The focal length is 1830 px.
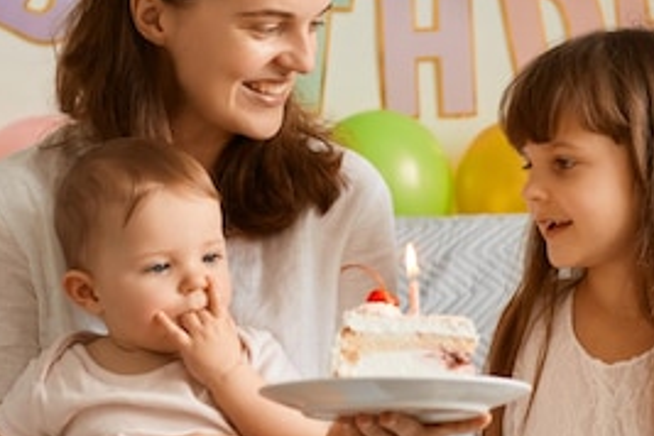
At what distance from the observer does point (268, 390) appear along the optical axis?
1.41 m

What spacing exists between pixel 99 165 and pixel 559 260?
45cm

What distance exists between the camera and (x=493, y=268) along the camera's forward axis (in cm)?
243

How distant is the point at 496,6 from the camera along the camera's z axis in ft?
9.80

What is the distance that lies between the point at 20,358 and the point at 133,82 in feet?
1.02

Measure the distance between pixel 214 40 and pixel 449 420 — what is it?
0.53 meters

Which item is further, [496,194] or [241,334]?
[496,194]

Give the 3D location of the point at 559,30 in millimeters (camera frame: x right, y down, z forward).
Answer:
(380, -305, 2987)

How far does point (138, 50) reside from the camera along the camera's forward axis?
1931 millimetres

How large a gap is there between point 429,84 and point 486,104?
0.10m

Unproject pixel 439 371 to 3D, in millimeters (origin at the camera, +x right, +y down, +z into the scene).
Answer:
(93, 127, 1504)

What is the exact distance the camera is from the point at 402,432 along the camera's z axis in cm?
150

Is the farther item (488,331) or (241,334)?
(488,331)

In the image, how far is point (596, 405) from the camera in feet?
5.73

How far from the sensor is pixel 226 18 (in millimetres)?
1832

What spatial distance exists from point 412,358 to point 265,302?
414mm

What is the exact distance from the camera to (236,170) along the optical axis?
75.9 inches

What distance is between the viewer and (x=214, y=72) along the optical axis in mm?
1841

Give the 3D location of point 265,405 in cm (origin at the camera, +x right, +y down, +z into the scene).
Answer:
(-6, 17, 168)

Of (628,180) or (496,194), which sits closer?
(628,180)

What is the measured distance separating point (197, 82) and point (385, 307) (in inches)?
17.1
